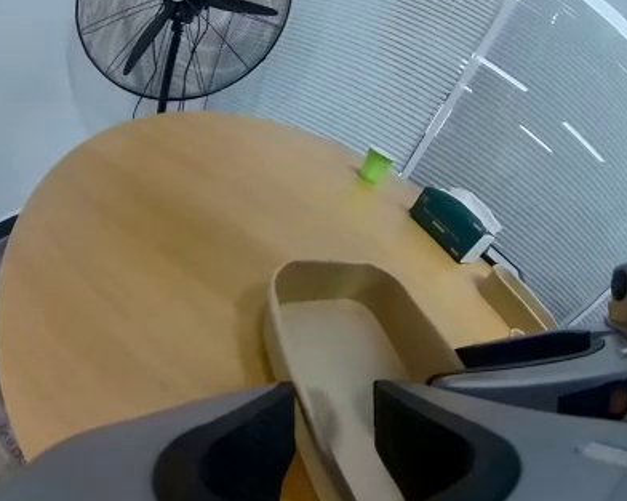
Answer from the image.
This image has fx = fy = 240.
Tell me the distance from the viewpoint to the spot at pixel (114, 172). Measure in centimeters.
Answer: 21.7 centimeters
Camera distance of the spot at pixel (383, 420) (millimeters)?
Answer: 83 millimeters
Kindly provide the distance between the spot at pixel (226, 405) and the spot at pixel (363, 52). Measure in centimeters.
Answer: 110.6 centimeters
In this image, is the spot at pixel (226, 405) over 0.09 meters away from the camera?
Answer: no
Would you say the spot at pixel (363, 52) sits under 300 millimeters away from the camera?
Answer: no
